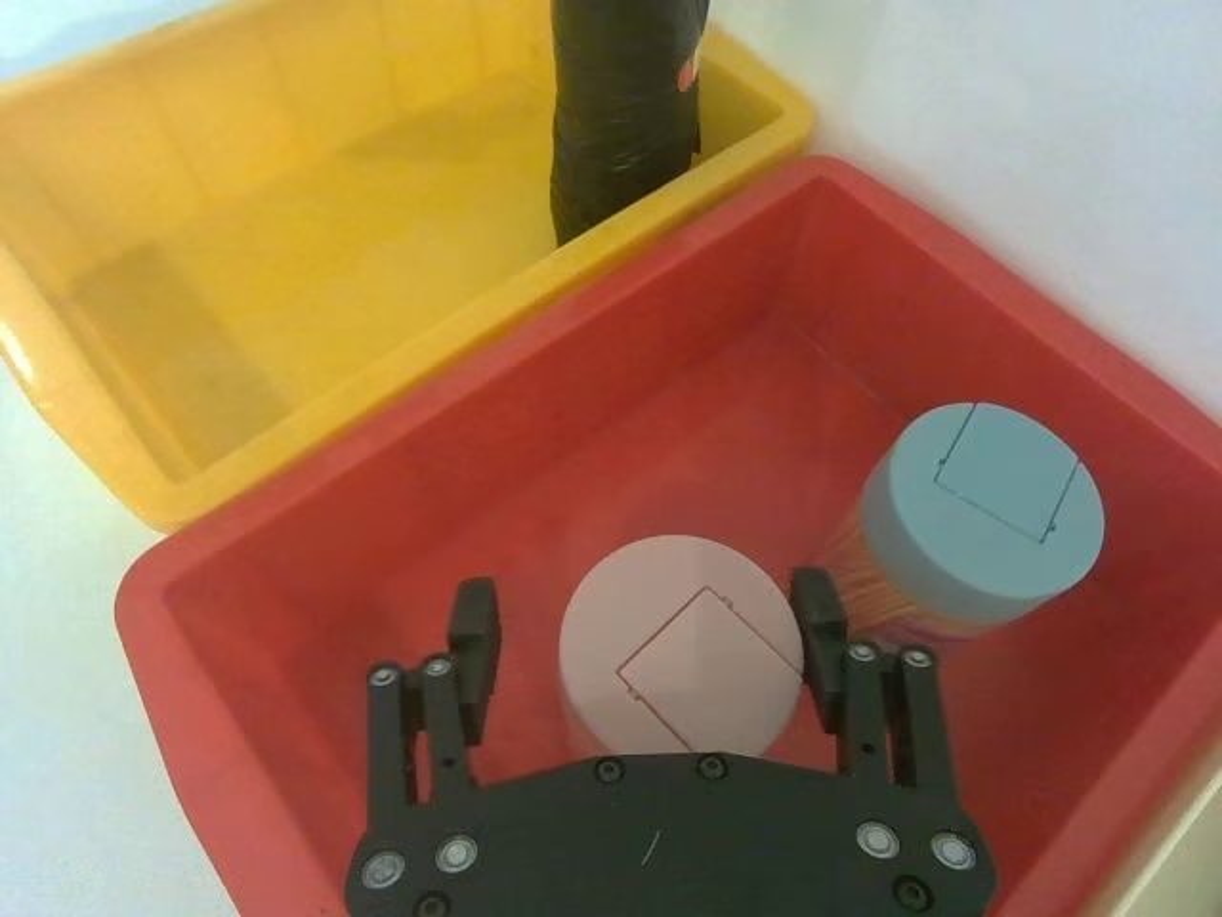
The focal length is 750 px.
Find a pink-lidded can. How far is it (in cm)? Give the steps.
Pixel: (678, 660)
Endpoints: (560, 643), (801, 646)
Size in the image = sqrt((801 - 560)**2 + (646 - 643)**2) = 241 px
Physical size ~ 5.0 cm
Distance = focal length * physical size / size in the image = 750 * 5.0 / 241 = 15.6 cm
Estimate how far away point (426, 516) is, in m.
0.224
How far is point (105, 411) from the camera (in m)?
0.186
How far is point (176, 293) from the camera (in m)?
0.289
